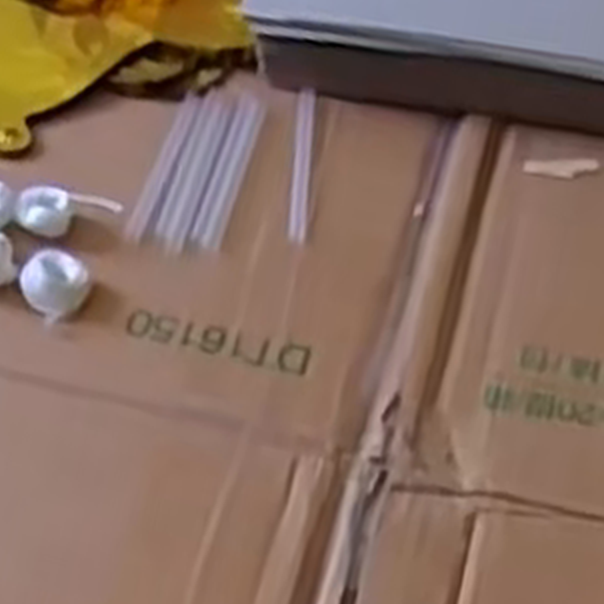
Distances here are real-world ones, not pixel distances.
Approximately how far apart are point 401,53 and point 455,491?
20.3cm

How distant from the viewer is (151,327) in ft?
1.66

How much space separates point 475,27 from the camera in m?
0.59

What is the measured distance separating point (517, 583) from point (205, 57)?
268mm

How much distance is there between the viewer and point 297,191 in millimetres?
556

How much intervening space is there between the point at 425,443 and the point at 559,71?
183 millimetres

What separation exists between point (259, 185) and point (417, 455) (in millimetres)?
137

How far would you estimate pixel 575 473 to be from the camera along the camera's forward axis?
46.3 centimetres

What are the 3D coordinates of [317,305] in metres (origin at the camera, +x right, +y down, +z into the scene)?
(0.005, 0.001, 0.517)

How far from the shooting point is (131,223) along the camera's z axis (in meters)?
0.54

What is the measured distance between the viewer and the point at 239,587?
17.06 inches

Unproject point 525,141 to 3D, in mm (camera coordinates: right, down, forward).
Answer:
(85, -61, 576)

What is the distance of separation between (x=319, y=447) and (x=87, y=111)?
18.6cm

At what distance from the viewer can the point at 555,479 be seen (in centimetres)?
46.2

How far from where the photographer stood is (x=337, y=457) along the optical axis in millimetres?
469

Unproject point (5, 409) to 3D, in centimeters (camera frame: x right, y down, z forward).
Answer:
(-9.8, 3.5, 47.9)

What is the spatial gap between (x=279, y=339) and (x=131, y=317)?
5.2cm

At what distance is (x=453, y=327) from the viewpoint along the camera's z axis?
0.51m
